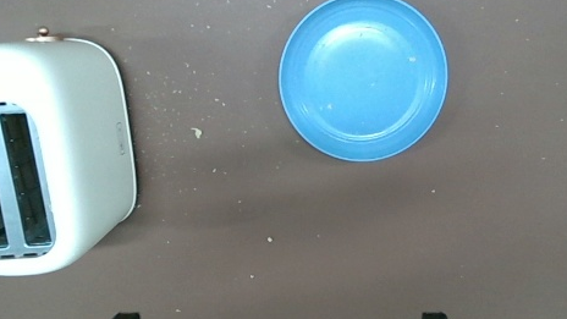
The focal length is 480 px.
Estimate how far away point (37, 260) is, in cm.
44.5
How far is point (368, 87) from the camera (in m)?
0.575
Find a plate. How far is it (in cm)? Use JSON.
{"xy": [364, 64], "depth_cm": 56.9}
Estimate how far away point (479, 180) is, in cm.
61.1
